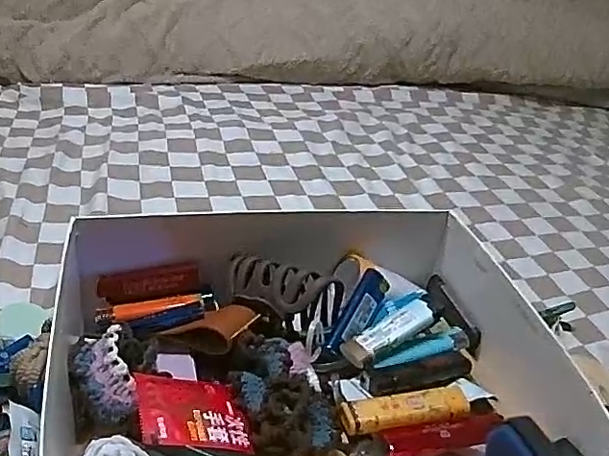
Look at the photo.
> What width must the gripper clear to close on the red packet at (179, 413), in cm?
6.3 cm
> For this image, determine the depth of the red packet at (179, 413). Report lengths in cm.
32.3 cm
